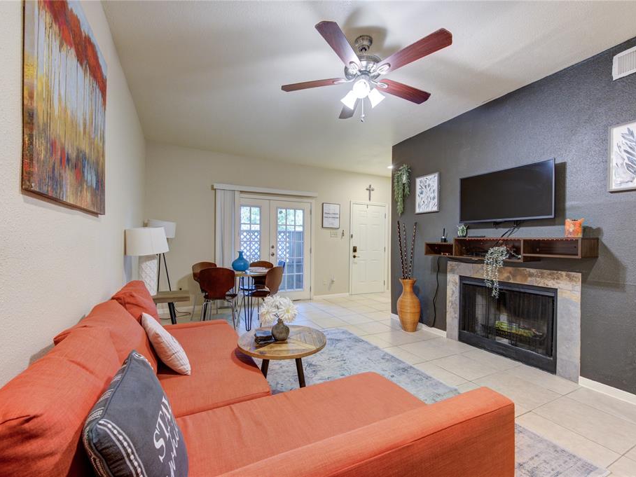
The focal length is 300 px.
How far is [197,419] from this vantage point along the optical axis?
49.1 inches

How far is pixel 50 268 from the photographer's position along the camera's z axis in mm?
1175

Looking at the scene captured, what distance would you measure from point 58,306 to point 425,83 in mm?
3228

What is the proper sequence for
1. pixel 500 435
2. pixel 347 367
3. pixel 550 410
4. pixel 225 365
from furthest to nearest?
pixel 347 367, pixel 550 410, pixel 225 365, pixel 500 435

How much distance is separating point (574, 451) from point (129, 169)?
4236mm

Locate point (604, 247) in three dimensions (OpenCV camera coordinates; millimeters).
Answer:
(2306, 73, 2429)

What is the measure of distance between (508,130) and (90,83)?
141 inches

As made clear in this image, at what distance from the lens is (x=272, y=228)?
5651 millimetres

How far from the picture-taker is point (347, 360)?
295 centimetres

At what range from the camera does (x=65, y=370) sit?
80 cm

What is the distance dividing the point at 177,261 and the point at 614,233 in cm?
532

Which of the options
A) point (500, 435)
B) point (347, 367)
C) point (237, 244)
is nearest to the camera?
point (500, 435)

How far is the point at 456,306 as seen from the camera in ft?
11.9

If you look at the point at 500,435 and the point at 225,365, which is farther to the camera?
the point at 225,365

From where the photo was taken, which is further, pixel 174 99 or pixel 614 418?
pixel 174 99

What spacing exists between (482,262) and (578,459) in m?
1.99

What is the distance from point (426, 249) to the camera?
3814 millimetres

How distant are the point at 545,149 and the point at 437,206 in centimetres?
129

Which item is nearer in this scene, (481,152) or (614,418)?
(614,418)

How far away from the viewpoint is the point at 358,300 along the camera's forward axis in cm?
600

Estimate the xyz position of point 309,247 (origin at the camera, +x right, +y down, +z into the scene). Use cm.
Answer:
(-18, 19, 604)

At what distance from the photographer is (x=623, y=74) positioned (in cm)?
231

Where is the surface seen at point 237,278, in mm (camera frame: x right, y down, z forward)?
(-1459, 718, 5292)
